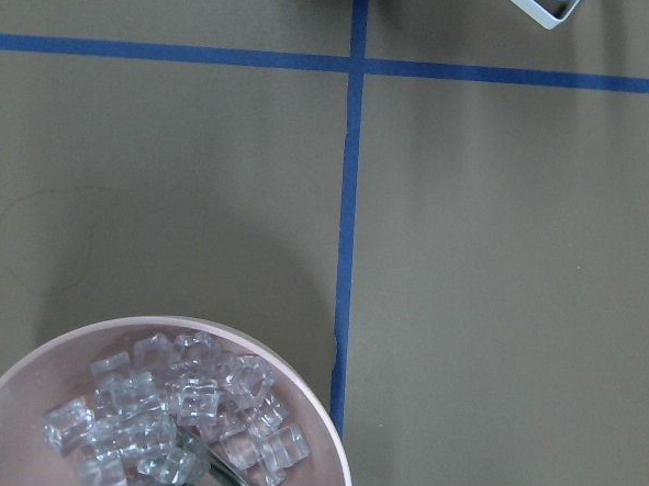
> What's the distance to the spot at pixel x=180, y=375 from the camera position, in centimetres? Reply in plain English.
The estimated depth of the spot at pixel x=180, y=375 from the camera is 31 centimetres.
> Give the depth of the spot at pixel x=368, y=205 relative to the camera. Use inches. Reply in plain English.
The depth of the spot at pixel x=368, y=205 is 14 inches.
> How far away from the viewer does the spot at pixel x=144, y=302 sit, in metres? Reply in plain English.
From the lens, the spot at pixel x=144, y=302 is about 0.34 metres away.
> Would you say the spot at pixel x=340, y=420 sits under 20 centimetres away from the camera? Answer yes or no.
No
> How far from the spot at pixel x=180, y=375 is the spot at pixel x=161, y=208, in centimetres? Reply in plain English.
As the crow flies, the spot at pixel x=161, y=208 to the spot at pixel x=180, y=375 is 11 centimetres.
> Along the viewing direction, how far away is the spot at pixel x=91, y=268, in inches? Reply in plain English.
The z-distance from the camera to the spot at pixel x=91, y=268 is 13 inches.
